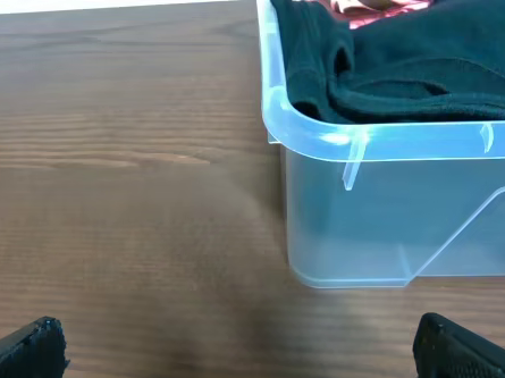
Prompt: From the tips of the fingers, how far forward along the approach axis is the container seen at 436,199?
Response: About 7.2cm along the axis.

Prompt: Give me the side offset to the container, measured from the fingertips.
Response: 8.9cm to the right, roughly.

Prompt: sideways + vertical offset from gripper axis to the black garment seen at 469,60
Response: It's 10.6cm to the right and 5.9cm up in the gripper's frame.

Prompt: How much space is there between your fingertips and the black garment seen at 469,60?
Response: Estimated at 15.8cm.

